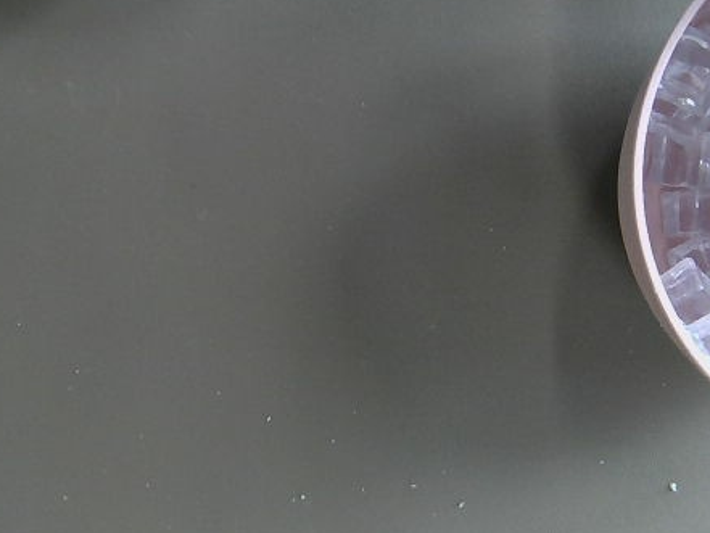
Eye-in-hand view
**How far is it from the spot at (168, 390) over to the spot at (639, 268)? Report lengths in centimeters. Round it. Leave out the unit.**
22

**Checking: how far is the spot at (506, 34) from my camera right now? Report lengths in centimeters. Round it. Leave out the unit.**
34

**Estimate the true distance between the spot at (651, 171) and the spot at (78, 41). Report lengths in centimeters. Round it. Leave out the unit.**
27

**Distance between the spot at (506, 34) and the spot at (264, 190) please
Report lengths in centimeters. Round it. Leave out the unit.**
13

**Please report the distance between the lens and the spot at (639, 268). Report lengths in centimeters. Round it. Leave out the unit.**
26

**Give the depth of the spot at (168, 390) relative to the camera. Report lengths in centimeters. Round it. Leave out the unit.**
35

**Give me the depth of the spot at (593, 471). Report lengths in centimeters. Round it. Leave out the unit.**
35

